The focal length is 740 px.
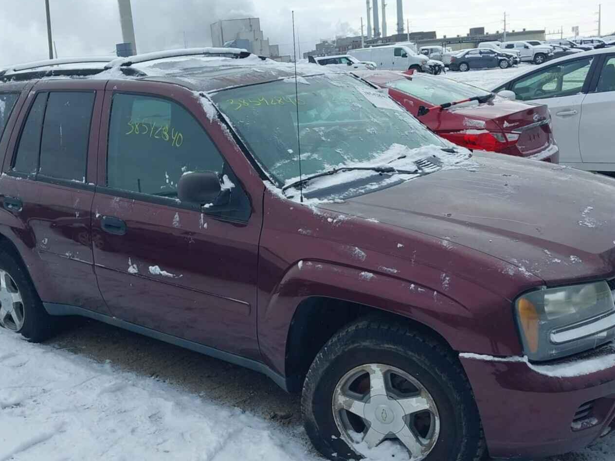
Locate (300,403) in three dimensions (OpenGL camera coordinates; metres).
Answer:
(-0.04, -0.94, -3.99)

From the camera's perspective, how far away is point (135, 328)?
424cm

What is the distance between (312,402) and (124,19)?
49647 millimetres

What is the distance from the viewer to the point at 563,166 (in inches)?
175

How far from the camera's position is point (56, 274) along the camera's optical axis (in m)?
4.52

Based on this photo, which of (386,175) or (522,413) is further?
(386,175)

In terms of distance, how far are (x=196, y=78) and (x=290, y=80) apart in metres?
0.58

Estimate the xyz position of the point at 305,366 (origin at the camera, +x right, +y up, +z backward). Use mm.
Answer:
(-10, -668, -3615)

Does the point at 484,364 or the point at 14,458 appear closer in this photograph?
the point at 484,364

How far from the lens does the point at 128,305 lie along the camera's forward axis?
164 inches

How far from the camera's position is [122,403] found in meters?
4.09

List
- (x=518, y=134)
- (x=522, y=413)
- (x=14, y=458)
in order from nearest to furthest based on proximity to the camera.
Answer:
(x=522, y=413) → (x=14, y=458) → (x=518, y=134)

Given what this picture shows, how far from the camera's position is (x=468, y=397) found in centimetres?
300

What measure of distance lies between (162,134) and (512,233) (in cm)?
189

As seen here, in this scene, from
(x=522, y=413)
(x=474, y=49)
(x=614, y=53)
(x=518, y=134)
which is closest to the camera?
(x=522, y=413)

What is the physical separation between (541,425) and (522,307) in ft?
1.56

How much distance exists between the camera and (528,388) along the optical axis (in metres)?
2.85

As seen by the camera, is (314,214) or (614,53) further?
(614,53)

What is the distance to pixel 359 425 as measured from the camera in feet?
11.2

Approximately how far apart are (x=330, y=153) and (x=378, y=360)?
122 cm

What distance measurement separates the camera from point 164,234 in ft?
12.5

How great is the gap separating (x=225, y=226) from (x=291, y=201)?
0.38 m

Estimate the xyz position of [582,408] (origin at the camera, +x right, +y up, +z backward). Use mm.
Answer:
(1056, -688, -2909)
